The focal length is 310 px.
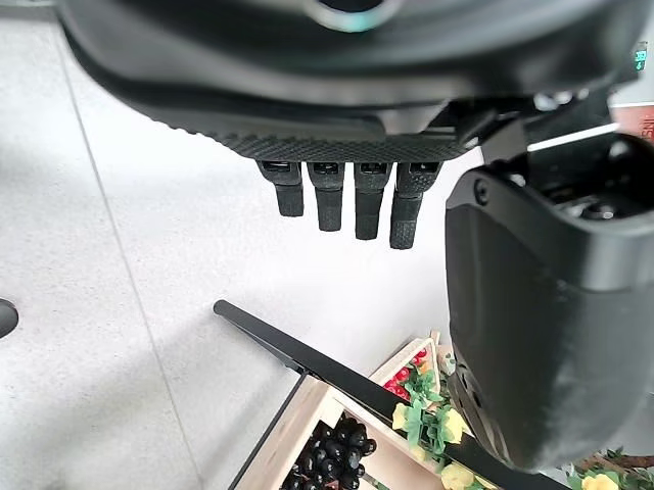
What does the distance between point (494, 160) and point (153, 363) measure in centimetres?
69.8

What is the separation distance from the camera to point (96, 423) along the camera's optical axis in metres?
0.539

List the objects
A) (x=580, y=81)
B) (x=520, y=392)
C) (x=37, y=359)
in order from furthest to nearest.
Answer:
(x=37, y=359) > (x=520, y=392) > (x=580, y=81)

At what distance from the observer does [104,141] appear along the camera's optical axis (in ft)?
1.623

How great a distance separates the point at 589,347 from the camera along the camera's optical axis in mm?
54

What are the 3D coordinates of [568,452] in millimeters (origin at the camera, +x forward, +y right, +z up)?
(67, 49, -43)

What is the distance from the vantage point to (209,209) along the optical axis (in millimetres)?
627

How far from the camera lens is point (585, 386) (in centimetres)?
5.8

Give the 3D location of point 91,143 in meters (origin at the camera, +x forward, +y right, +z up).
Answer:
(0.484, -0.393, 0.176)

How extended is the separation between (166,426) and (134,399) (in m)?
0.098

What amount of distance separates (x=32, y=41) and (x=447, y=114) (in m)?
0.627

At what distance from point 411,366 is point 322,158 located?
1.302 meters

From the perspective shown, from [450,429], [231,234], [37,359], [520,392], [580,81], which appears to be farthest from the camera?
[231,234]

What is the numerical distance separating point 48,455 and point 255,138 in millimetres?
714

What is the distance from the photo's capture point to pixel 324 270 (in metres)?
0.898

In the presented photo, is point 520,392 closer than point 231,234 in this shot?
Yes

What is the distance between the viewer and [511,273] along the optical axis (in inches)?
2.39

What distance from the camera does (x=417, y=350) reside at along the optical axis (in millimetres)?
1330

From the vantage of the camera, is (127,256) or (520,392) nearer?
(520,392)

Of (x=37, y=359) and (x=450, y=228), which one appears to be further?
(x=37, y=359)

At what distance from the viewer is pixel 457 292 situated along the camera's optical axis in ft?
0.265

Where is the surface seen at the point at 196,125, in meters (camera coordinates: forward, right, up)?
(0.061, -0.029, 0.026)

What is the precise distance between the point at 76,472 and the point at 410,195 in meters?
0.741
